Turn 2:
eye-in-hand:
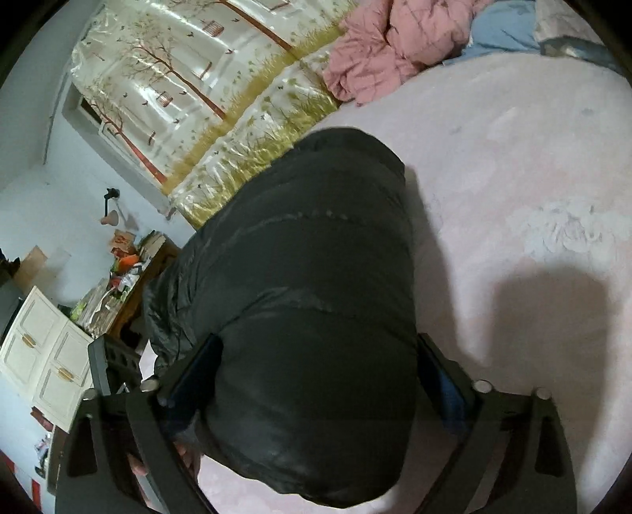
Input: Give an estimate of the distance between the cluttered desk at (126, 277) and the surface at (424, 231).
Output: 1.852 metres
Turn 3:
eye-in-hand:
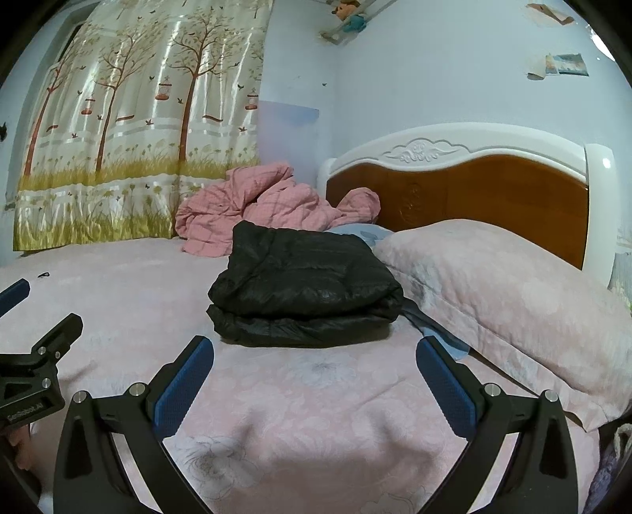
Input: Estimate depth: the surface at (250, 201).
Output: 0.919 metres
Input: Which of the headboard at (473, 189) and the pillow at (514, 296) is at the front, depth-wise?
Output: the pillow
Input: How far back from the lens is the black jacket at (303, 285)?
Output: 0.328 metres
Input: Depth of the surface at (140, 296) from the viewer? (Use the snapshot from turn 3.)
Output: 0.435 metres
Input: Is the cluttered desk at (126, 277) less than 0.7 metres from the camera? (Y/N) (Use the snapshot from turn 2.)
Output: N
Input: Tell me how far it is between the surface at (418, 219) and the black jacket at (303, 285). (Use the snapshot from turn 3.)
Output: 0.690 metres
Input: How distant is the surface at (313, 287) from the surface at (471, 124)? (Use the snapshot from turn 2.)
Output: 0.290 metres
